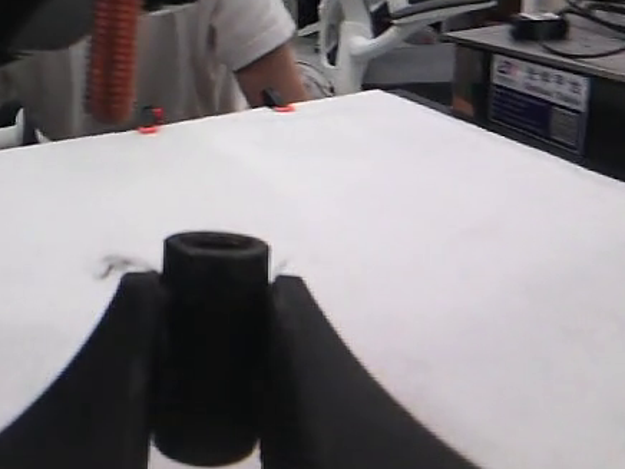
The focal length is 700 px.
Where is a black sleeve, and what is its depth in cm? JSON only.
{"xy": [211, 346], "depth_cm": 10.3}
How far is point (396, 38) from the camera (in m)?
1.854
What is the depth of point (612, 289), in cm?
36.9
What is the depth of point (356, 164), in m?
0.568
